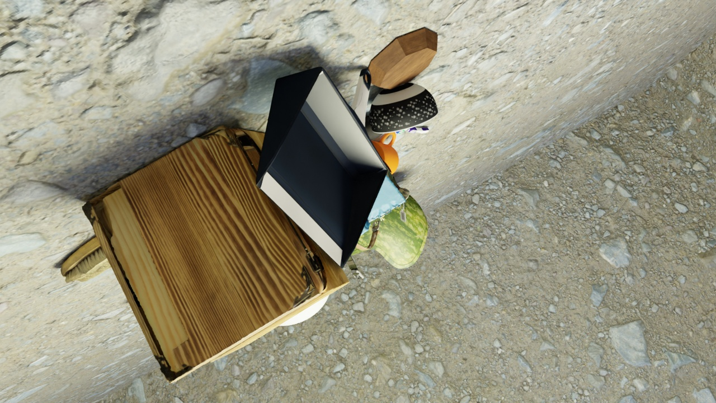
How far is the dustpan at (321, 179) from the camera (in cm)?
73.2
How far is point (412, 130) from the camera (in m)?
1.202
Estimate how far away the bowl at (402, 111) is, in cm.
89.1
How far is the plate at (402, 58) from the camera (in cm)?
81.2
